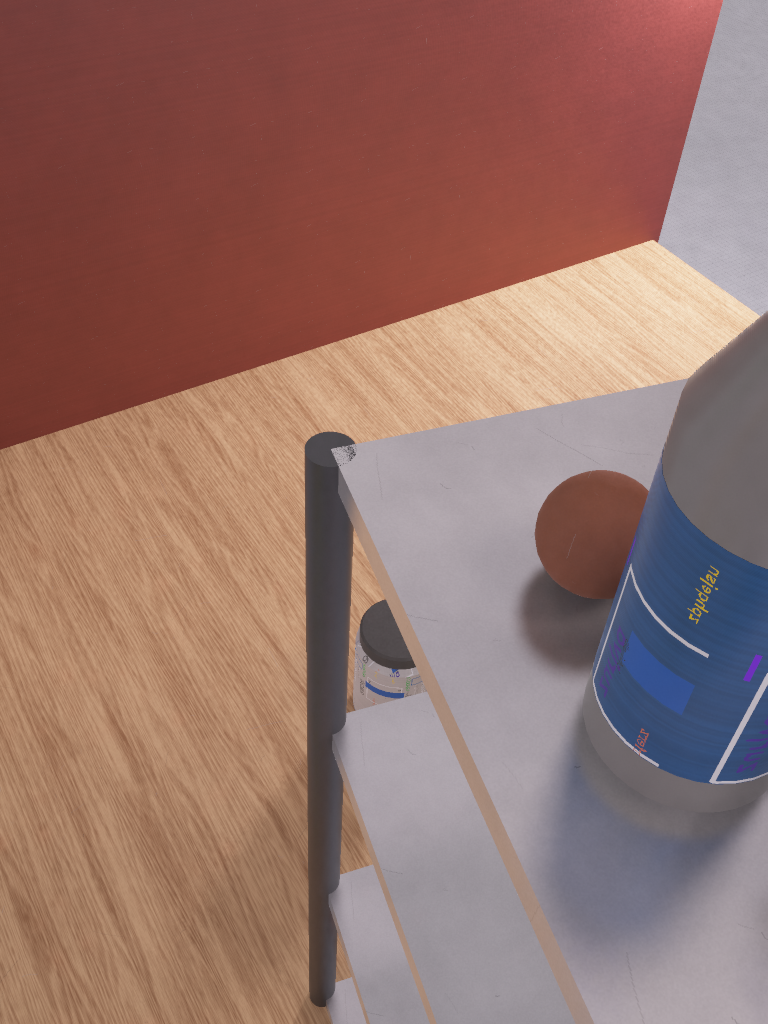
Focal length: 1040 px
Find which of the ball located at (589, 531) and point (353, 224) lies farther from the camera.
point (353, 224)
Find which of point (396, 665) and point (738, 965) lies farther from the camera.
point (396, 665)
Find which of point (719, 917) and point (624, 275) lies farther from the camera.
point (624, 275)
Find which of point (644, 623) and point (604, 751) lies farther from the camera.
point (604, 751)
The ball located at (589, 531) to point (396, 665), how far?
0.549 m
